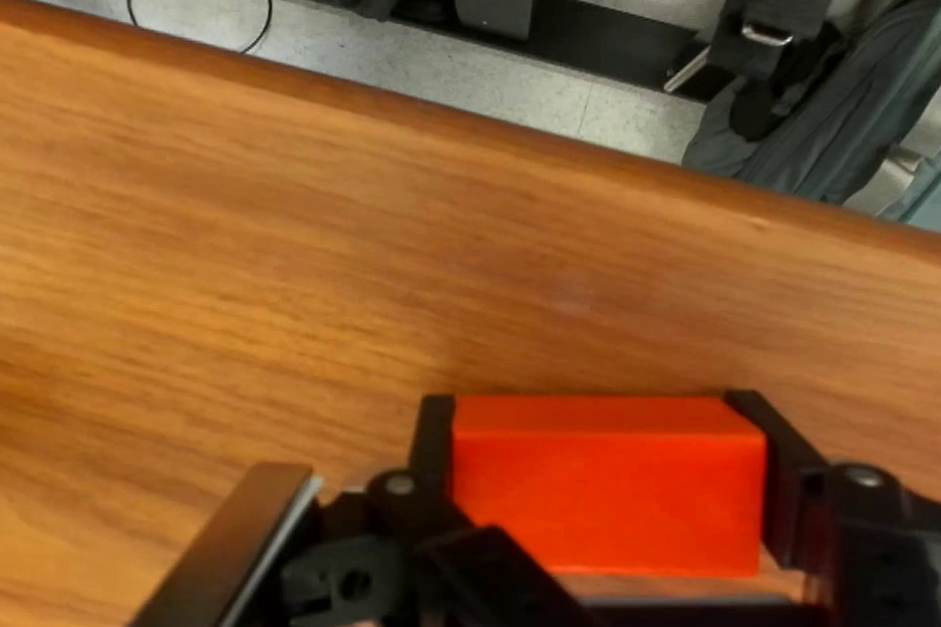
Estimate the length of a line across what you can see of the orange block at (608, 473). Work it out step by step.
Actual span ≈ 3.8 cm
Endpoints: (607, 573), (609, 396)
Span in the image = √((609 − 607)² + (573 − 396)²) = 177 px
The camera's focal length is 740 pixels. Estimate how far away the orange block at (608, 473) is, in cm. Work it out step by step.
Depth = focal length × actual span ÷ span in the image = 740 × 3.8 ÷ 177 = 15.9 cm
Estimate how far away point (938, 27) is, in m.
0.471
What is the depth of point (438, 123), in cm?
16.7
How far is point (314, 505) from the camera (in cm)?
11.5
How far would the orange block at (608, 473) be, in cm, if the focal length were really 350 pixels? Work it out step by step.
Depth = focal length × actual span ÷ span in the image = 350 × 3.8 ÷ 177 = 7.5 cm
